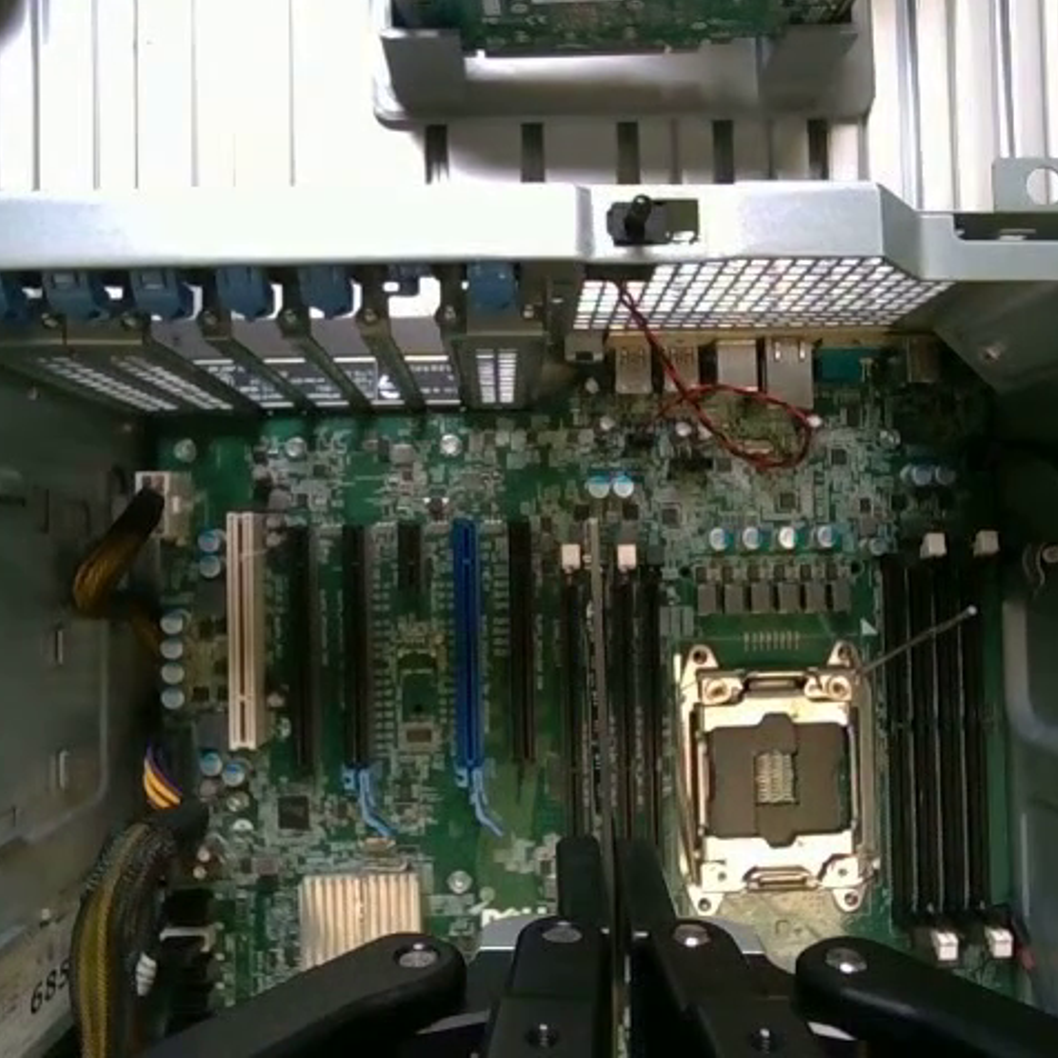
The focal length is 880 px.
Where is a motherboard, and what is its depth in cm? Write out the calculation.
Location: (465, 641)
Endpoints: (161, 698), (996, 664)
Span in pixels = √((996 − 161)² + (698 − 664)²) = 836 px
Real span ≈ 31.5 cm
Distance = focal length × real span / span in pixels = 880 × 31.5 / 836 = 33.2 cm
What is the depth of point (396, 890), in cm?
32.2
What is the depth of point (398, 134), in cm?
35.6
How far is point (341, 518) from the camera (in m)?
0.33
